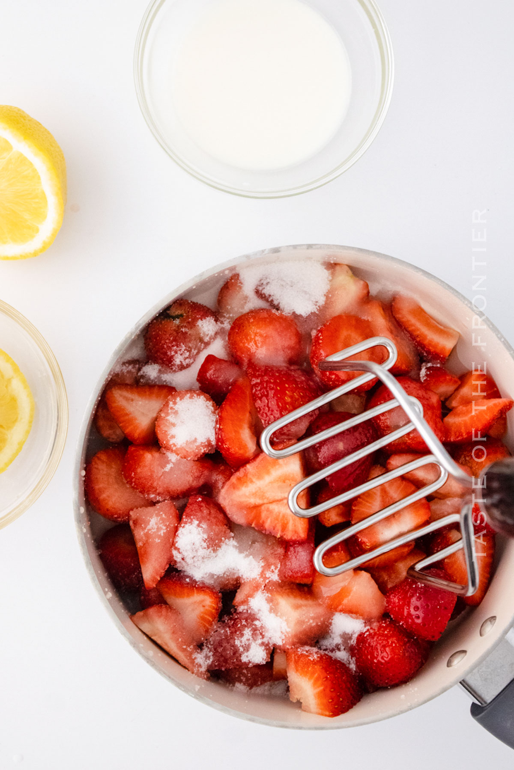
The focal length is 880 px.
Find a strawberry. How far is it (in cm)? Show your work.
Pixel: (266, 496)
Edges: (240, 468), (306, 539)
Span in the image = sqrt((306 - 240)^2 + (539 - 468)^2) = 97 px
Physical span: about 3.7 cm
Distance from the camera = focal length * physical span / span in the image = 880 * 3.7 / 97 = 33.6 cm
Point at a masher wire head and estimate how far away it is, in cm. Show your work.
Pixel: (385, 477)
Edges: (321, 362), (461, 595)
Span in the image = sqrt((461 - 321)^2 + (595 - 362)^2) = 272 px
Physical span: about 9.7 cm
Distance from the camera = focal length * physical span / span in the image = 880 * 9.7 / 272 = 31.4 cm
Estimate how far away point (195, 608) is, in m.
0.34
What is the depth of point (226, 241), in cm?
37.4
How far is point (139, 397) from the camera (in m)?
0.34
